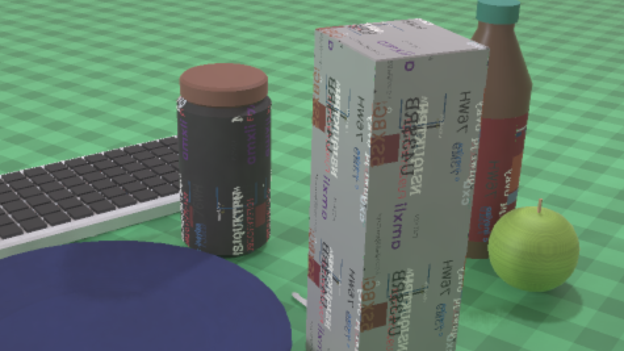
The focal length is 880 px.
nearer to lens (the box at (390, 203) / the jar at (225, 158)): The box.
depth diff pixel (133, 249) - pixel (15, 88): -14.7 in.
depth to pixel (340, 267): 19.3 in.
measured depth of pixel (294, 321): 23.2 in.
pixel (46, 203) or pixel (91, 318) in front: Pixel (91, 318).
